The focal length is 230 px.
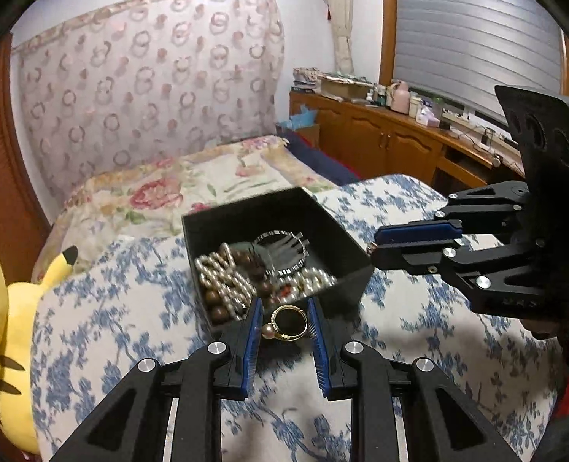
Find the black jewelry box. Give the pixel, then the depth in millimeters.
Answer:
[347,245], 195 millimeters

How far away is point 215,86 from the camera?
5.335ft

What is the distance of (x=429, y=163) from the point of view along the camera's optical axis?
113.7cm

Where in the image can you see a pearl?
(288, 323)

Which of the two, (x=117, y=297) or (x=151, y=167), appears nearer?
(x=117, y=297)

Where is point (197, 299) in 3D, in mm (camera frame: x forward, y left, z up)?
(205, 83, -64)

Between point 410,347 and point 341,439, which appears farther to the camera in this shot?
point 410,347

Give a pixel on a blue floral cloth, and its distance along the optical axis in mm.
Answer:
[419, 320], 187 mm

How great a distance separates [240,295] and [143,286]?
120mm

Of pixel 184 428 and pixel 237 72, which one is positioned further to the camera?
pixel 237 72

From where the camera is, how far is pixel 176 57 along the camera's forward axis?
1.312 metres

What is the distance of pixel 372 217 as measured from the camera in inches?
12.22

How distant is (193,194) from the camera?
0.900m

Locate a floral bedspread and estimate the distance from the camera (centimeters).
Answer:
[179, 188], 94.7 centimeters

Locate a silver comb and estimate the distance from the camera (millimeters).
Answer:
[286, 248], 253 millimeters

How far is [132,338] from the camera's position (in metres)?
0.165

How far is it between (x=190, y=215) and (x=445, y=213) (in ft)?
0.701

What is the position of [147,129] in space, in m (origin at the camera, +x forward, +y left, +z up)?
(1.526, 1.102, 0.832)

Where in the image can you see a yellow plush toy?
[4, 340]

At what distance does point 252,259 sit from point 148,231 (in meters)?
0.663

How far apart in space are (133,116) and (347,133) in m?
1.670

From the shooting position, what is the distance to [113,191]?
0.922m

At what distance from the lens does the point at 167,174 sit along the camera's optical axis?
1.047 meters
